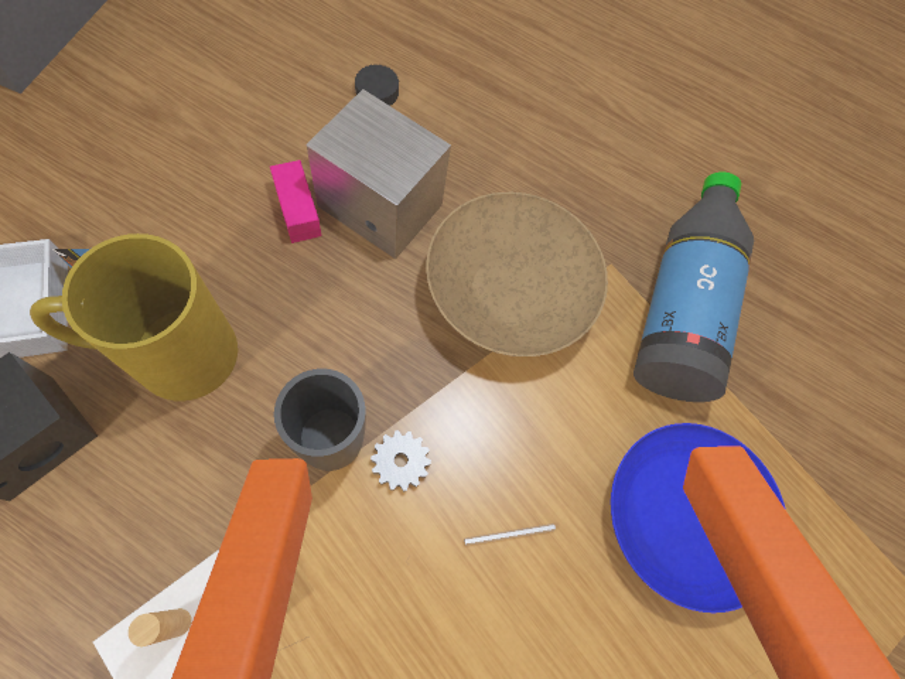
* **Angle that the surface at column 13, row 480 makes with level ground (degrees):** 90
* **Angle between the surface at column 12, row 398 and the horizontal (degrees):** 0
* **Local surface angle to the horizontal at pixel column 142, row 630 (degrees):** 0
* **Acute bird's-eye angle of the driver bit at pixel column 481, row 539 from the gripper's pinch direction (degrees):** 7
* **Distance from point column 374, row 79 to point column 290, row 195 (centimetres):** 14.9
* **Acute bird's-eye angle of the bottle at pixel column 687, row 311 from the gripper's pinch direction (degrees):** 69
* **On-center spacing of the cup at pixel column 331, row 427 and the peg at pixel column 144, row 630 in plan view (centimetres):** 14.3
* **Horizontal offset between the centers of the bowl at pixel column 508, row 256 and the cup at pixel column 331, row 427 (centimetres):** 18.3
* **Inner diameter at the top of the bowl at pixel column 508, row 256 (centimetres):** 13.6
